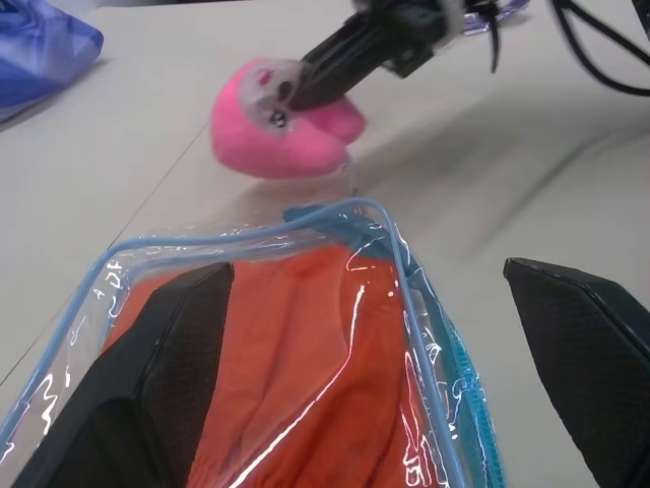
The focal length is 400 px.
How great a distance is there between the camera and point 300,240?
0.260 meters

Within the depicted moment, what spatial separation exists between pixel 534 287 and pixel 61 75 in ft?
1.943

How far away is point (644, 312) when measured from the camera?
0.221 feet

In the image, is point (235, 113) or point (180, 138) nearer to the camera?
point (235, 113)

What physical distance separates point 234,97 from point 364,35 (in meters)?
0.082

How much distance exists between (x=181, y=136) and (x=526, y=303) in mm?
381

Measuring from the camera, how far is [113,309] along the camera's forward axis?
0.245m

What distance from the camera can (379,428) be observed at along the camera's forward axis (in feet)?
0.540

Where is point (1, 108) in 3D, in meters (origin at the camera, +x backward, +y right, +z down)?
(-0.471, -0.386, -0.164)

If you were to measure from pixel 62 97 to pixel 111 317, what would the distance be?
16.28 inches

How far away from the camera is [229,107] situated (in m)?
0.236

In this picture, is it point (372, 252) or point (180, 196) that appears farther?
point (180, 196)

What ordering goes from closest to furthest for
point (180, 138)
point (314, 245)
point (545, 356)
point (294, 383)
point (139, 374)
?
point (139, 374), point (545, 356), point (294, 383), point (314, 245), point (180, 138)

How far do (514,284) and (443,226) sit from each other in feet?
0.554

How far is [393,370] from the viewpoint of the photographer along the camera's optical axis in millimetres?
182

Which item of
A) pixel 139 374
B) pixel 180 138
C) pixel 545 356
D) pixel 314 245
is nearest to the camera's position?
pixel 139 374

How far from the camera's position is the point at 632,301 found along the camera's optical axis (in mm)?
70

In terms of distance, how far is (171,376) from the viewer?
0.065 m

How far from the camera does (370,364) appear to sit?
18.3 cm

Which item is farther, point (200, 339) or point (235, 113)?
point (235, 113)

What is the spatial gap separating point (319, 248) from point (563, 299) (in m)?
0.174

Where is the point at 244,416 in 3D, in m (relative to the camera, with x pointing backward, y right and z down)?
(-0.170, -0.035, 0.073)

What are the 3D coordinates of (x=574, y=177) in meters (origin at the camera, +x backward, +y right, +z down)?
(-0.277, 0.174, -0.048)
